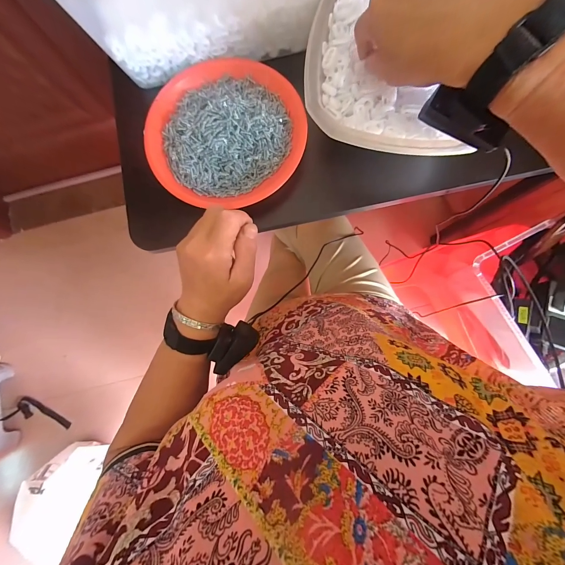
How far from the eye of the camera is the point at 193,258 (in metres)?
0.257

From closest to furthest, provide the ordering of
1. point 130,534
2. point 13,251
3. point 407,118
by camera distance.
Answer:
point 130,534, point 407,118, point 13,251

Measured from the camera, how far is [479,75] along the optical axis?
193mm

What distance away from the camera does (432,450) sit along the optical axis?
0.169m

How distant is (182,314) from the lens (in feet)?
0.982

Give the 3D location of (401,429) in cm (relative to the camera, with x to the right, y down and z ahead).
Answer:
(7.8, 9.7, 18.2)

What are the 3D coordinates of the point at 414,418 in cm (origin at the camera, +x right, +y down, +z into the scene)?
(8.9, 9.2, 18.8)

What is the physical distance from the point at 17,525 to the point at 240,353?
106.3 centimetres

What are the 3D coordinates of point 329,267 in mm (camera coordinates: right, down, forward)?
(103, -32, 604)

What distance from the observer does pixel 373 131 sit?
0.942 feet

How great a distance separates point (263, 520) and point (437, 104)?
1.097 feet

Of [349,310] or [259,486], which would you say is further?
[349,310]

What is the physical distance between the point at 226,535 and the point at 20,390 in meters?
1.449

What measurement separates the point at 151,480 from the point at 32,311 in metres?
1.393

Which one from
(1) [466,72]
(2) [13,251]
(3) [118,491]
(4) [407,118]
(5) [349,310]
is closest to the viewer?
(1) [466,72]

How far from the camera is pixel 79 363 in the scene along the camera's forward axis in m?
1.295

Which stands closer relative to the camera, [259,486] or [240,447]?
[259,486]

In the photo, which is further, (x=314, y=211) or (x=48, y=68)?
(x=48, y=68)

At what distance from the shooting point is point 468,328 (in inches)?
23.74

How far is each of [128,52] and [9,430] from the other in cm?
138.3

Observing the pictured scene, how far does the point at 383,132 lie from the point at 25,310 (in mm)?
1535

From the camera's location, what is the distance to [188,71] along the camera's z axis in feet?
1.163

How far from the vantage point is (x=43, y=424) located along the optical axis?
3.847ft
